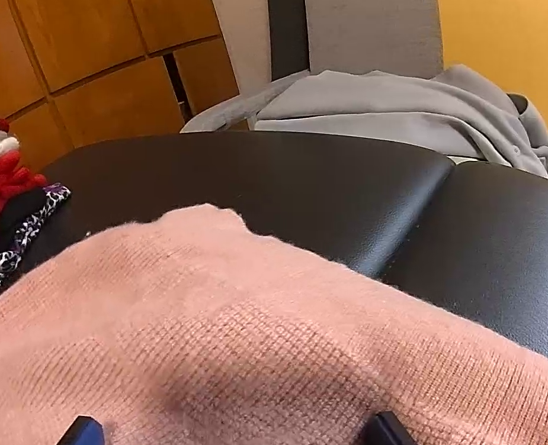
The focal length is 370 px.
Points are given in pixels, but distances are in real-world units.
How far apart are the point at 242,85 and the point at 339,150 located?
1233 millimetres

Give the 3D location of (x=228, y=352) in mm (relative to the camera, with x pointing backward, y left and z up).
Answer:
(-120, 15, -45)

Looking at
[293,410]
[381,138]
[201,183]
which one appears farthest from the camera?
[381,138]

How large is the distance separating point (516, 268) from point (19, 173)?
544 mm

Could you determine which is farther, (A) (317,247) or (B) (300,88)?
(B) (300,88)

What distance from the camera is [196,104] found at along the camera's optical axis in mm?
1319

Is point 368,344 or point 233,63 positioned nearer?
point 368,344

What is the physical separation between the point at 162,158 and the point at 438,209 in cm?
37.5

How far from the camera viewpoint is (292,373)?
11.3 cm

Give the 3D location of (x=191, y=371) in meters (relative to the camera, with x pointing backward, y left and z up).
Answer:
(-0.117, 0.029, -0.051)

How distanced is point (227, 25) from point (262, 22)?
17.5 cm

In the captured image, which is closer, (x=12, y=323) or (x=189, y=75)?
(x=12, y=323)

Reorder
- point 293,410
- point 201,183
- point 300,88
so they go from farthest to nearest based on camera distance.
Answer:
point 300,88 → point 201,183 → point 293,410

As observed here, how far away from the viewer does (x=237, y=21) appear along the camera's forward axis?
4.320 feet

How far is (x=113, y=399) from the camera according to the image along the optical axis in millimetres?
117

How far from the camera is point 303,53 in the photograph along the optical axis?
998 mm

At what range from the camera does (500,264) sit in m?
0.203

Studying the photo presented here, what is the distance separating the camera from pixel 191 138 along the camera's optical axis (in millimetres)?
557

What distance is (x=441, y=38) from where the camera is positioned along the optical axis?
2.332 feet

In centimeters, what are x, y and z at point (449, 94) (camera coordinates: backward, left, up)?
(-62.7, -33.9, 26.8)

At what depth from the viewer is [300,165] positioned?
1.223 feet

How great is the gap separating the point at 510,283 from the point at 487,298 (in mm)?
25

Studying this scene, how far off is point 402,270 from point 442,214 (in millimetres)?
77
